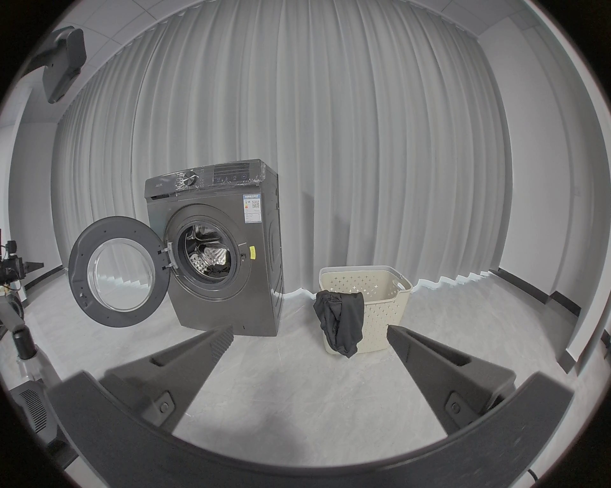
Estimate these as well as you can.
Prompt: How far does the camera sit from the surface at (167,185)?
Response: 556 mm.

Prompt: I want the one farther from the camera, the surface at (307,291) or the surface at (368,147).
Response: The surface at (307,291).

Prompt: Of the surface at (384,238) and the surface at (301,126), which lies nearer to the camera?
Response: The surface at (301,126).

Prompt: the depth at the surface at (209,121)?
Response: 897 mm.

Prompt: What's the distance from my viewpoint to the surface at (302,303)?
Response: 1103 mm.

Prompt: For the log: distance between the surface at (307,291) and the surface at (167,185)?
Response: 1092 mm.

Prompt: Q: distance between the surface at (301,126) and the surface at (368,147)?
Response: 441 mm.

